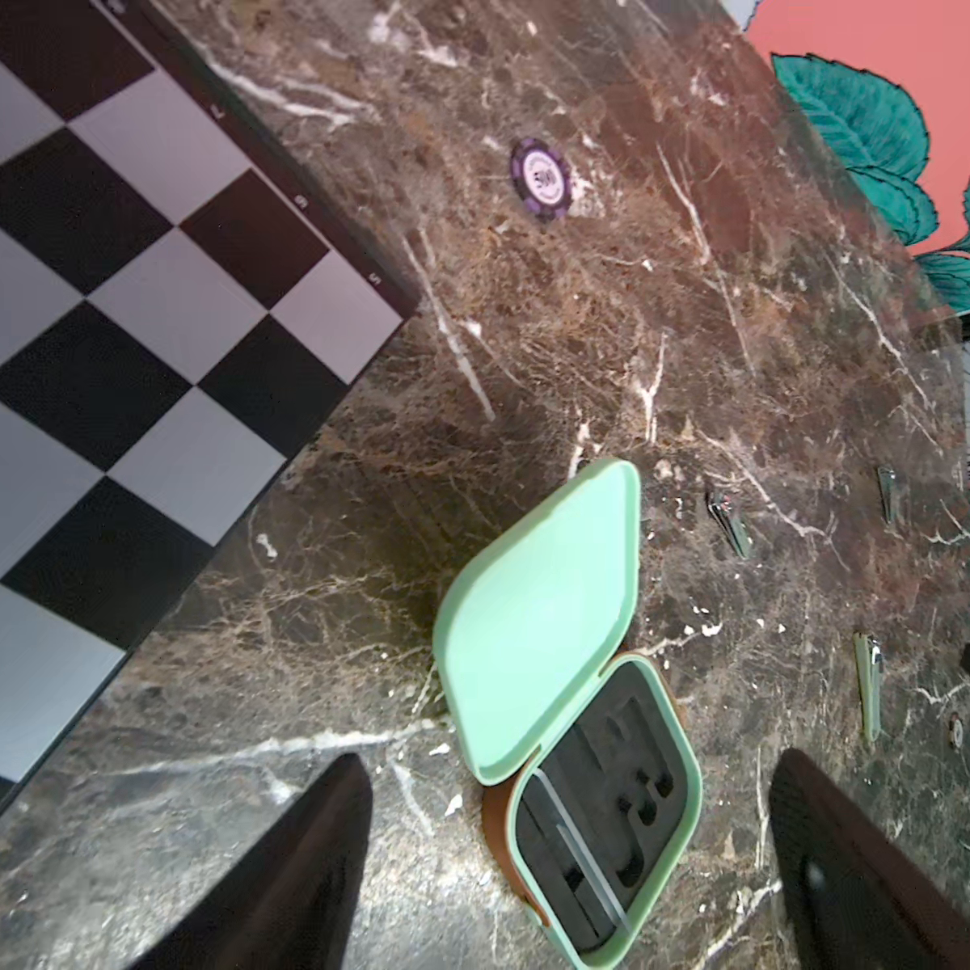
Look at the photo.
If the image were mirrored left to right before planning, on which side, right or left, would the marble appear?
left
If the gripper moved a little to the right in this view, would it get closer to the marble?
yes
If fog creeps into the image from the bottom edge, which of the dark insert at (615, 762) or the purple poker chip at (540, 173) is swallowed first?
the dark insert
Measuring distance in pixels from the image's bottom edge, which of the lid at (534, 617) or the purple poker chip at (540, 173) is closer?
the lid
